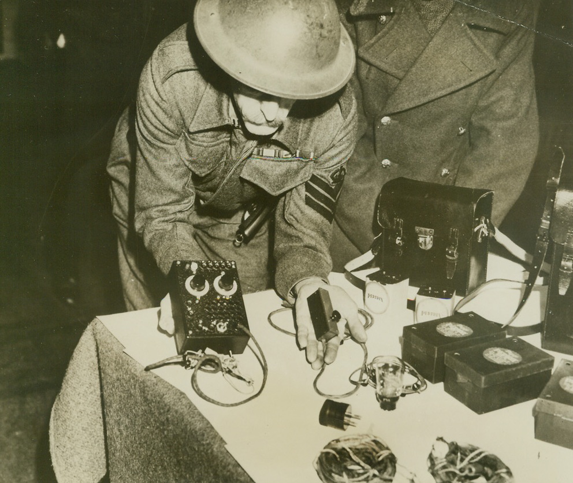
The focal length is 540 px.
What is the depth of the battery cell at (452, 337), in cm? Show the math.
Edge pixels: (424, 378), (500, 324)
Actual size ≈ 16.3 cm
Size in pixels = sqrt((500 - 424)^2 + (378 - 324)^2) = 93 px
Depth = focal length * actual size / size in pixels = 540 * 16.3 / 93 = 94.6 cm
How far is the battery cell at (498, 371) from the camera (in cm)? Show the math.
Edge pixels: (444, 389), (553, 358)
Actual size ≈ 18.1 cm
Size in pixels = sqrt((553 - 444)^2 + (389 - 358)^2) = 113 px
Depth = focal length * actual size / size in pixels = 540 * 18.1 / 113 = 86.5 cm
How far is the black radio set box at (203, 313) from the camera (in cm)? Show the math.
Edge pixels: (217, 261), (218, 353)
Actual size ≈ 16.7 cm
Size in pixels = sqrt((218 - 217)^2 + (353 - 261)^2) = 92 px
Depth = focal length * actual size / size in pixels = 540 * 16.7 / 92 = 98.0 cm
